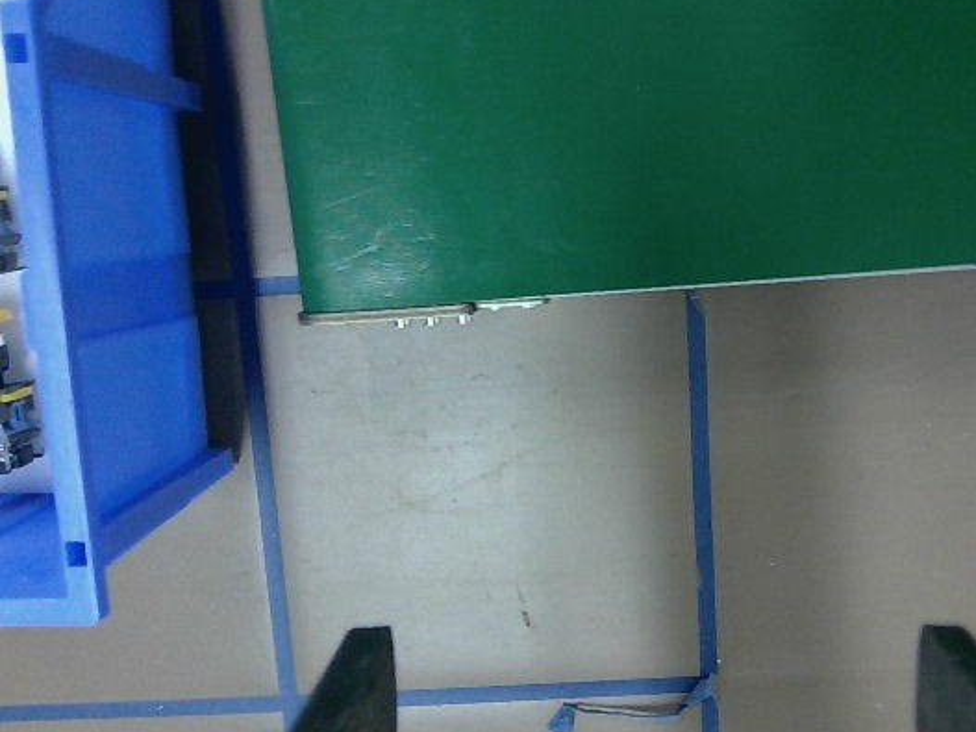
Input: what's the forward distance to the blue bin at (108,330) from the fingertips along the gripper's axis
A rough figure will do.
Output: Roughly 0.21m ahead of the tips.
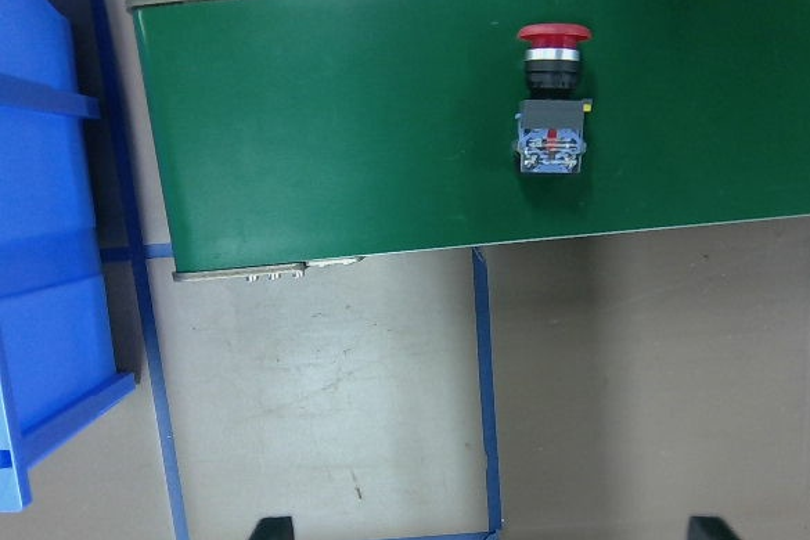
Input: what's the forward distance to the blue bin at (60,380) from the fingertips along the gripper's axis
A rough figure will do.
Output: Roughly 0.23m ahead of the tips.
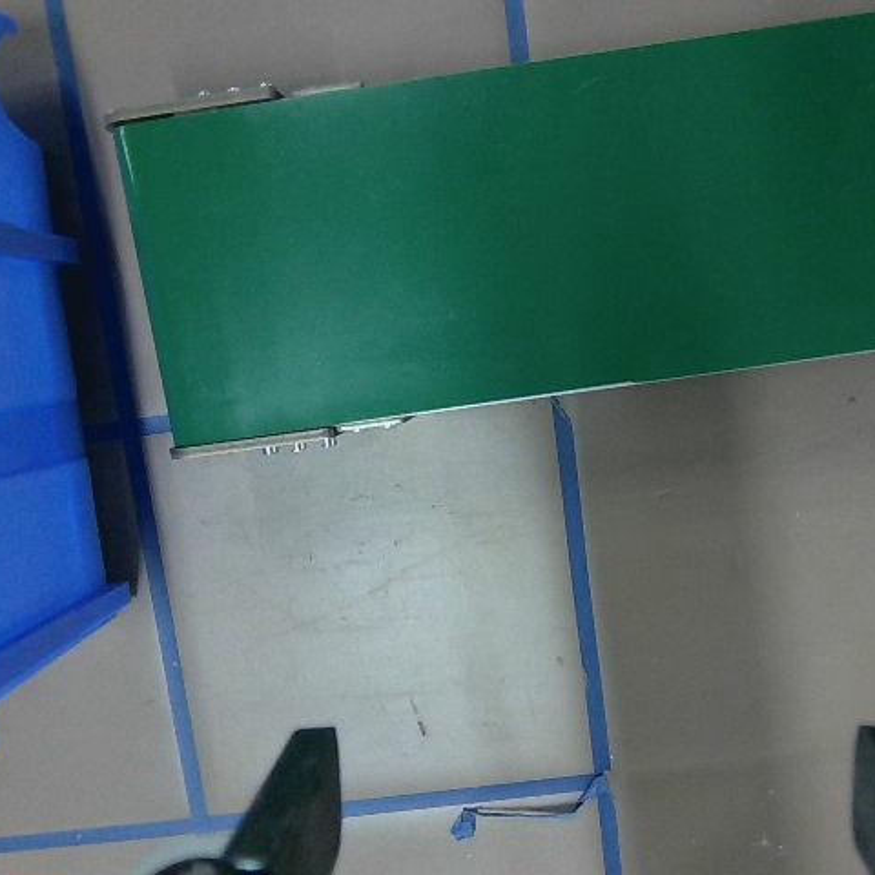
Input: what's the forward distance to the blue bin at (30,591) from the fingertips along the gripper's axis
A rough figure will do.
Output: Roughly 0.24m ahead of the tips.
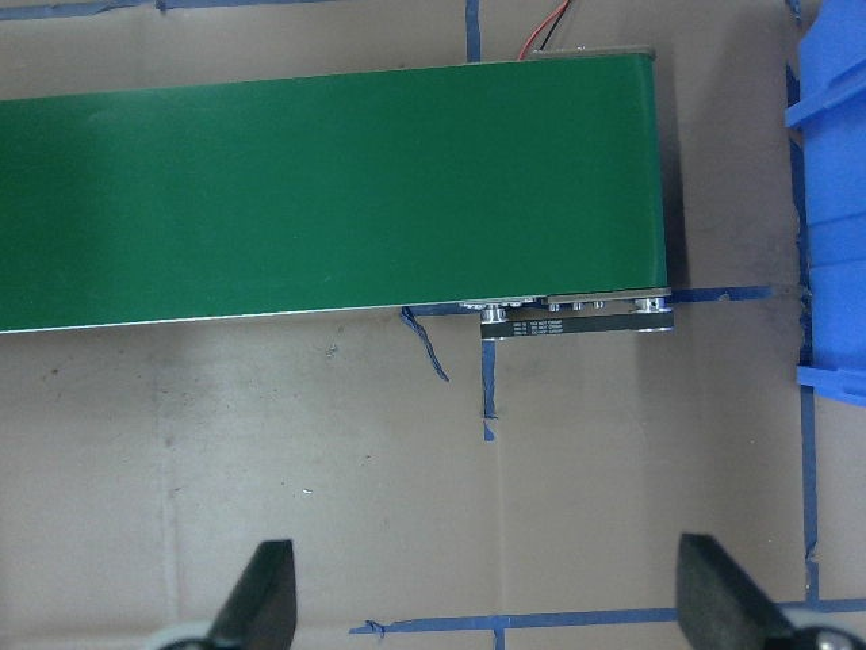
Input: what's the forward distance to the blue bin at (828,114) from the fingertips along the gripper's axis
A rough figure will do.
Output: Roughly 0.29m ahead of the tips.
